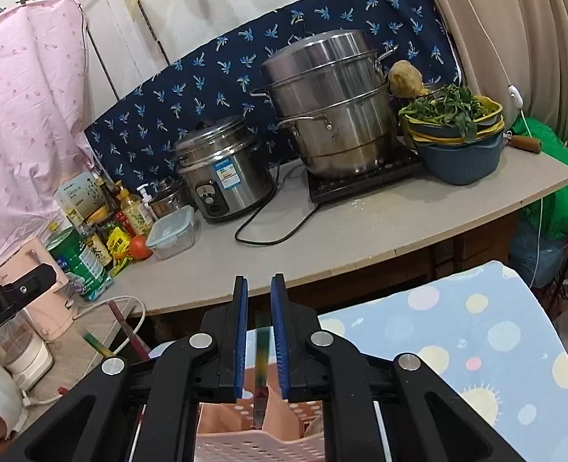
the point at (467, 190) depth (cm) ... 49
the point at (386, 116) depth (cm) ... 58
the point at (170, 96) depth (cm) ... 88
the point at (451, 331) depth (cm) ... 31
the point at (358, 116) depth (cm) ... 55
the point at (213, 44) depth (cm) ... 78
